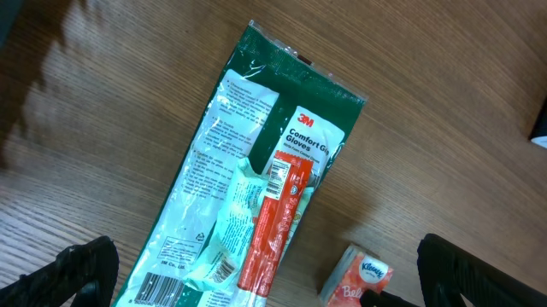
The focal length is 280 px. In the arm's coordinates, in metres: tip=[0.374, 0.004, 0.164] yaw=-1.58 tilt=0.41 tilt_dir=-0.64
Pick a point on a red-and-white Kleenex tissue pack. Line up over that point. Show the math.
Red-and-white Kleenex tissue pack: at (361, 273)
Going straight down, the gripper lands at: (227, 169)
Error right in the image ≈ 0.137 m
Error up in the image ≈ -0.115 m
Image right, in the arm's axes = (cos(yaw), sin(yaw)) = (cos(-1.58), sin(-1.58)) = (-0.009, -1.000)
Image up, in the arm's axes = (-sin(yaw), cos(yaw)) = (1.000, -0.009)
Move = error right * image right + error up * image up = 0.137 * (-0.009, -1.000) + (-0.115) * (1.000, -0.009) = (-0.116, -0.136) m
New position = tip + move = (0.374, 0.004) + (-0.116, -0.136) = (0.258, -0.132) m
Length of the move = sqrt((-0.116)^2 + (-0.136)^2) = 0.179 m
Lined up before the move (within 0.02 m)? 0.179 >= 0.02, so no
